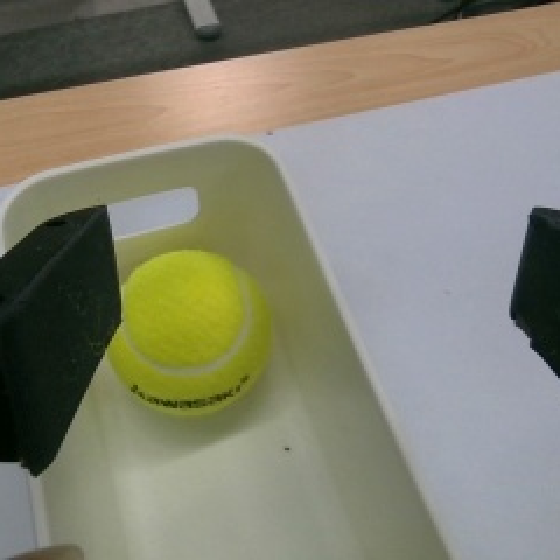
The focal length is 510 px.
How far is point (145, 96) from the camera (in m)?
0.36
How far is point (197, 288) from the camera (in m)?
0.19
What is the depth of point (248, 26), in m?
1.48
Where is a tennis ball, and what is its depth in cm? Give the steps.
Pixel: (190, 346)
Opposite edges: (174, 414), (211, 252)
Apparent span = sqrt((211 - 174)**2 + (414 - 252)**2) = 166 px
Physical span ~ 6.6 cm
Distance from the camera = focal length * physical span / apparent span = 510 * 6.6 / 166 = 20.3 cm
